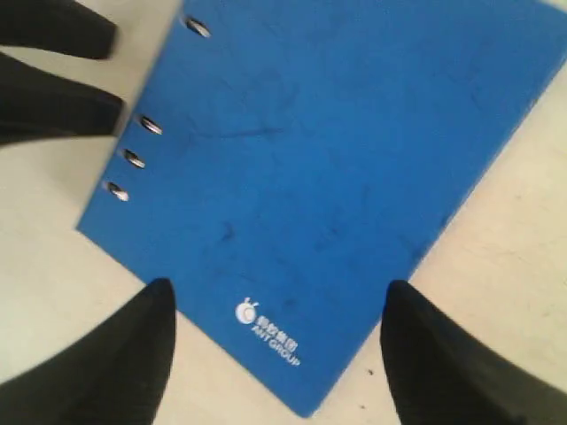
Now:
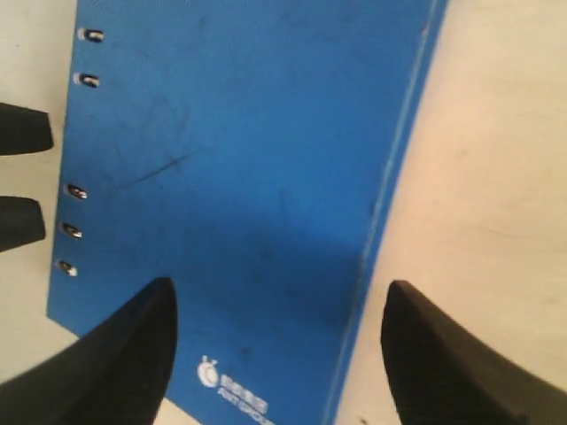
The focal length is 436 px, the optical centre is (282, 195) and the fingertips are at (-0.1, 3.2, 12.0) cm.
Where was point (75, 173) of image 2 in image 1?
[154, 107]
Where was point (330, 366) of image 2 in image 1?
[362, 331]
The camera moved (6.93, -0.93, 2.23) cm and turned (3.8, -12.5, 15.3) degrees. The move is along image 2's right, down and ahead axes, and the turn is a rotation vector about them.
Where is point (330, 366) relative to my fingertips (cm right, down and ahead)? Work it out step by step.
Match in image 1: (362, 331)
Lens distortion: small
Without the rotation = (362, 331) rotated by (-3.8, 12.5, -15.3) degrees = (510, 333)
Disparity in x = 510 - 330 = 180 px
Pixels from centre = 510 - 282 = 228 px
Depth = (focal length · move right - pixels from centre · move ahead) / disparity = (436 · 6.93 - 228 · 2.23) / 180 = (3021.48 - 508.44) / 180 = 2513.04 / 180 = 14.0 cm
Right of the camera = (x - centre x) · depth / focal length = (330 - 282) · 14.0 / 436 = 1.5 cm
Down from the camera = (y - centre y) · depth / focal length = (366 - 195) · 14.0 / 436 = 5.5 cm
From the fingertips = (right, down, depth) - fingertips = (1.5, 5.5, 14.0) - (-0.1, 3.2, 12.0) = (1.6, 2.3, 2.0) cm
Is that point where the fingertips would close? no
